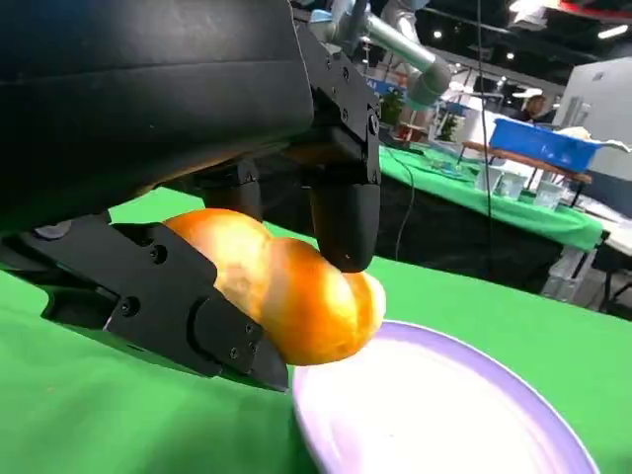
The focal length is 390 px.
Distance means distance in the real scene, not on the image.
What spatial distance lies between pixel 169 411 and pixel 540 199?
96.2cm

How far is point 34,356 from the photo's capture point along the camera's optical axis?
0.241 m

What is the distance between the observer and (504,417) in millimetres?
285

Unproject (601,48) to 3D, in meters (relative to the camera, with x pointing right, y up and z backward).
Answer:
(3.802, 2.586, -5.211)

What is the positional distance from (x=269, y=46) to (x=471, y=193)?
873 millimetres

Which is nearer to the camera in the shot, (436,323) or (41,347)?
(41,347)

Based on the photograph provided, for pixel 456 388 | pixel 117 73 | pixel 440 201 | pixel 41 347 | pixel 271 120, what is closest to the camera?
pixel 117 73

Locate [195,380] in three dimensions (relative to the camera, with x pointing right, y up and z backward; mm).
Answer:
(-84, -95, -257)

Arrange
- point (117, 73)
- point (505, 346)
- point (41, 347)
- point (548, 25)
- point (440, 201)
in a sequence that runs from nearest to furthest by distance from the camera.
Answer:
point (117, 73) → point (41, 347) → point (505, 346) → point (440, 201) → point (548, 25)

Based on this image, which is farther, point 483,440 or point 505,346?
point 505,346

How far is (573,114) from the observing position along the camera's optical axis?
4.604 ft

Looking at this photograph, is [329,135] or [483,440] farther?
[483,440]

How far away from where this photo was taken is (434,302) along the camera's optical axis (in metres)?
0.470

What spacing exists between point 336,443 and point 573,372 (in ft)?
0.973

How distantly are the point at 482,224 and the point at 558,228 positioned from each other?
16.8cm

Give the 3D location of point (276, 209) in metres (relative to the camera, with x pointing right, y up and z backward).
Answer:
(-0.108, 0.071, -0.956)

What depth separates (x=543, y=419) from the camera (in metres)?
0.276

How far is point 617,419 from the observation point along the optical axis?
0.335 meters

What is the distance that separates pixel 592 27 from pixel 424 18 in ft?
7.385

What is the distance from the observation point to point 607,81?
130.1cm

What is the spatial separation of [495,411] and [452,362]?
0.051 meters

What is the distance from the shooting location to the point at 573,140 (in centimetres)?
92.5

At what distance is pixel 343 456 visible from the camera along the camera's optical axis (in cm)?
22.4
